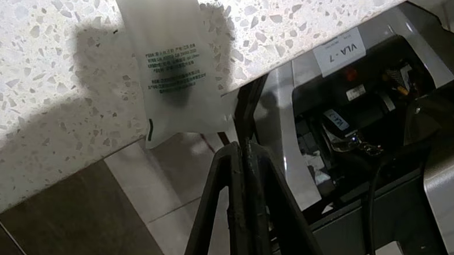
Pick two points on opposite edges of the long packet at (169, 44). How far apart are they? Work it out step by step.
True size ≈ 3.2 cm
Endpoints: (135, 52), (208, 35)
Apparent size = sqrt((208 - 135)^2 + (52 - 35)^2) = 75 px
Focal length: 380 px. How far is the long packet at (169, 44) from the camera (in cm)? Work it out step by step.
Depth = focal length * true size / apparent size = 380 * 3.2 / 75 = 16.2 cm
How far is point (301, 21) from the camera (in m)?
0.167
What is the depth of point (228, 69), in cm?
17.1
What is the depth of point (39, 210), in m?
0.655
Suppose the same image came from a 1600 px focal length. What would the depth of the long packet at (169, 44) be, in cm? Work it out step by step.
Depth = focal length * true size / apparent size = 1600 * 3.2 / 75 = 68.3 cm
